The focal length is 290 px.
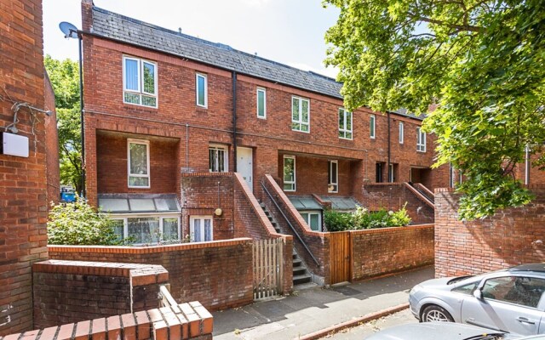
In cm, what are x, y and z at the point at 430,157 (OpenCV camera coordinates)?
(1213, -95, 2208)

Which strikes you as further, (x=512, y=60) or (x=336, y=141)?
(x=336, y=141)

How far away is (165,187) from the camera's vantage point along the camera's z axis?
1158cm

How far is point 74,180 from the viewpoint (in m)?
22.9

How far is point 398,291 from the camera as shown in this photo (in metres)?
8.16

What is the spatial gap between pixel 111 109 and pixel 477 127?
10521mm

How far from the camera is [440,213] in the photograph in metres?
8.41

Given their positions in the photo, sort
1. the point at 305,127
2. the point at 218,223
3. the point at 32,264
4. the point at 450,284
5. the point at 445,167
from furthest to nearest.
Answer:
the point at 445,167
the point at 305,127
the point at 218,223
the point at 450,284
the point at 32,264

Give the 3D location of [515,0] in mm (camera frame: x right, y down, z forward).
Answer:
(4041, -2824, 4777)

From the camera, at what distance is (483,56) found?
514 cm

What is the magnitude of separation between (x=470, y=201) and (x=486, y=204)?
31 cm

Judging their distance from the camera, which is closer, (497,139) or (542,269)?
(542,269)

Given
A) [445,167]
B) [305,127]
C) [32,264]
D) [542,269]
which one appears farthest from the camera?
[445,167]

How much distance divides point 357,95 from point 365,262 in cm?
529

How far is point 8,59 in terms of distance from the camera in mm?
3445

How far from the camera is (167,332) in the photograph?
2.12 metres

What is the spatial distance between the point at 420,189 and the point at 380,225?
7365 mm

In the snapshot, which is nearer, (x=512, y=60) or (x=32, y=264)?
(x=32, y=264)

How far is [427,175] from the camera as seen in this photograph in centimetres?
2244

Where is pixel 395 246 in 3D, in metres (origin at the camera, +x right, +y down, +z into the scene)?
(4.23, 2.62, 9.88)

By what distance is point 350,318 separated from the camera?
6305mm

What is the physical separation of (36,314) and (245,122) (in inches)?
413

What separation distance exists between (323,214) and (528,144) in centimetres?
787
